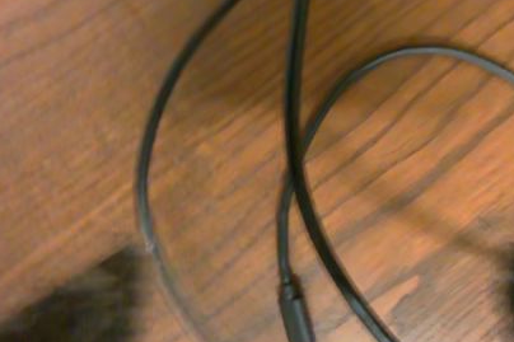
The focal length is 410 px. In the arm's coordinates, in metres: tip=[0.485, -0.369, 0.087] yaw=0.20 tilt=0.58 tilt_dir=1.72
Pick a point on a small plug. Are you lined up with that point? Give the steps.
Small plug: pixel (291, 296)
Spot straight below the gripper: (305, 242)
Offset right in the picture ~ -0.006 m
Offset up in the picture ~ -0.023 m
Picture right, in the arm's axes = (cos(yaw), sin(yaw)) = (cos(0.20), sin(0.20)) = (0.980, 0.199)
Picture up, in the arm's axes = (-sin(yaw), cos(yaw)) = (-0.199, 0.980)
Move = offset right * picture right + offset up * picture up = -0.006 * (0.980, 0.199) + (-0.023) * (-0.199, 0.980) = (-0.001, -0.024) m
New position = tip + move = (0.485, -0.369) + (-0.001, -0.024) = (0.484, -0.393) m
Length of the move = sqrt((-0.001)**2 + (-0.024)**2) = 0.024 m
Lined up (within 0.02 m)? 0.024 >= 0.02, so no
